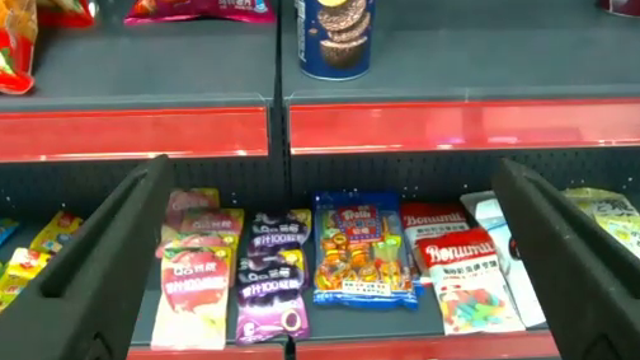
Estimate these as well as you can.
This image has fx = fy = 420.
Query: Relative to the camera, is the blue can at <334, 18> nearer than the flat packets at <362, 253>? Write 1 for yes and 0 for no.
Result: 1
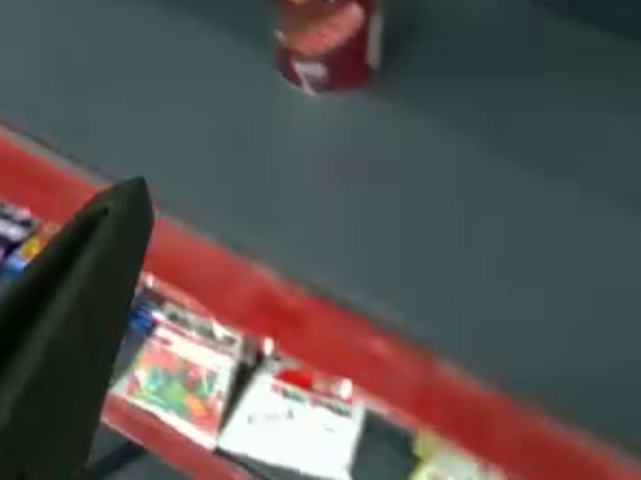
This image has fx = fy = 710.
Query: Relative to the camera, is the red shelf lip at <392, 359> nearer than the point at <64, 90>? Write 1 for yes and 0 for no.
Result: 1
